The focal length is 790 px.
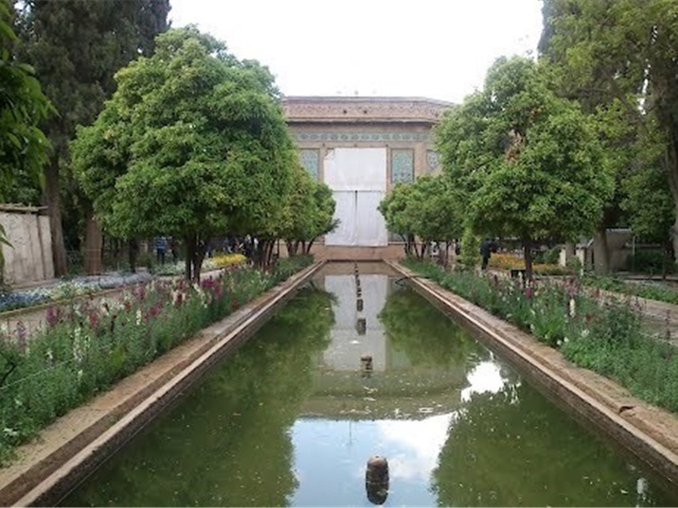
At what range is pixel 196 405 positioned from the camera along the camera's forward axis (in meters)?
8.84

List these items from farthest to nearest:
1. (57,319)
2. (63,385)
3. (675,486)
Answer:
1. (57,319)
2. (63,385)
3. (675,486)

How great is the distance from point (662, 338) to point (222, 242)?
136 feet

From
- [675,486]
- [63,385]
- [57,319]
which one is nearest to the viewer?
[675,486]

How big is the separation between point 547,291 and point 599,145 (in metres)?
3.01

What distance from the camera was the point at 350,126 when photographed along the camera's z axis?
4999 centimetres

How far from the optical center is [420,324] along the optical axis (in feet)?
56.3

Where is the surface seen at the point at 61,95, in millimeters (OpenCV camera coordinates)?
(-7128, -4080, 20423)

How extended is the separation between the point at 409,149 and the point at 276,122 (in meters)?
36.7

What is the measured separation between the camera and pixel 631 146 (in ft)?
56.6

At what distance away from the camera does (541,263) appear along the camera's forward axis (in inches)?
1277

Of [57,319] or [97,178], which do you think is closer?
[57,319]

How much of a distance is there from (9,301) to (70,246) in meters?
16.2

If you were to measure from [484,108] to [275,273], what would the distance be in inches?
494

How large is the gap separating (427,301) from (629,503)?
659 inches

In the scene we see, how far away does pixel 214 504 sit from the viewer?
5.60 meters

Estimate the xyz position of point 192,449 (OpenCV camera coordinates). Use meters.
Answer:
(-1.30, 1.74, 7.07)

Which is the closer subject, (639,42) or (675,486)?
(675,486)

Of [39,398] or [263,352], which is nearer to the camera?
[39,398]

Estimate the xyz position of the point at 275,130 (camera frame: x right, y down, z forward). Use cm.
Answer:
(-111, -213, 1373)

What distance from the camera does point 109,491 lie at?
581 centimetres

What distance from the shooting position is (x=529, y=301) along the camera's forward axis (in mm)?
12624

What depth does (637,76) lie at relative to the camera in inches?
625
